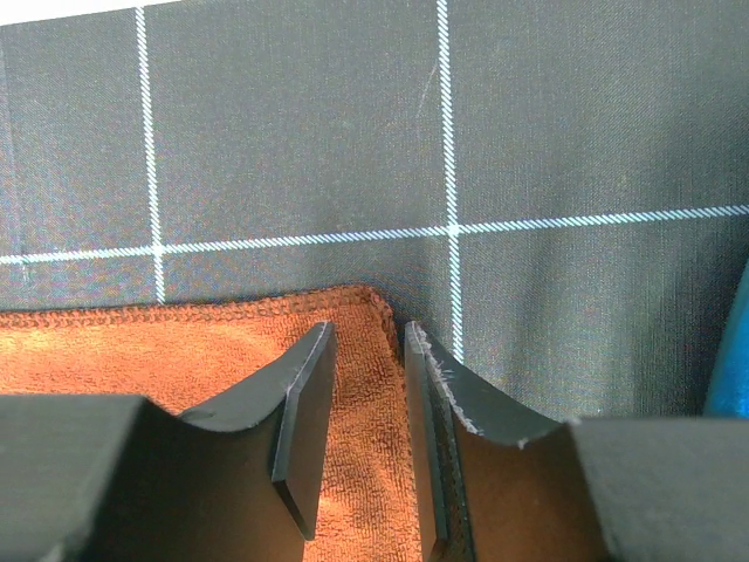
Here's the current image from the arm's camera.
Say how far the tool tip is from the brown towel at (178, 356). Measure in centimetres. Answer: 7.0
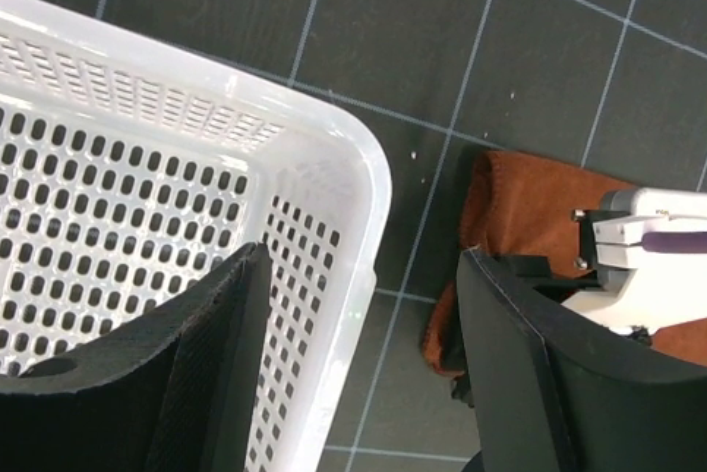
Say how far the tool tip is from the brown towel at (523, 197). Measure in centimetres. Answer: 23.8
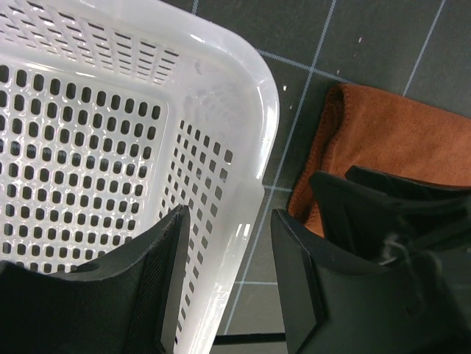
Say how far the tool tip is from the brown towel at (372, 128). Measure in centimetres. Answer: 18.2
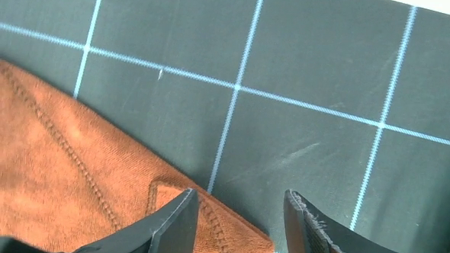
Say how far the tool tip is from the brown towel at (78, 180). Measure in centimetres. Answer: 13.1
